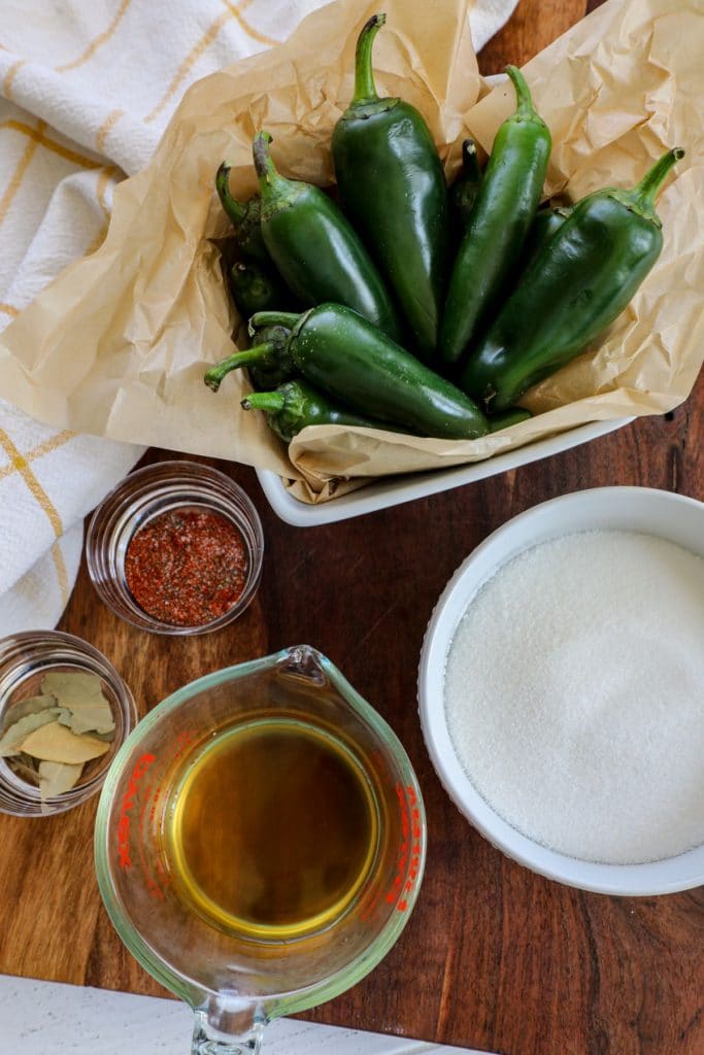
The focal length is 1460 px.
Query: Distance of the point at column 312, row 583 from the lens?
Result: roughly 53.6 cm
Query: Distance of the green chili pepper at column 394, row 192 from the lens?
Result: roughly 48.1 cm
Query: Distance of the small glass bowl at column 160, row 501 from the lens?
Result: roughly 55.9 cm
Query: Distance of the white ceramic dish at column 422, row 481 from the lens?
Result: roughly 47.5 cm
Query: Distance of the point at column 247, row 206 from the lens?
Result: roughly 48.8 cm
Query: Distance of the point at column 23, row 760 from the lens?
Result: roughly 54.5 cm
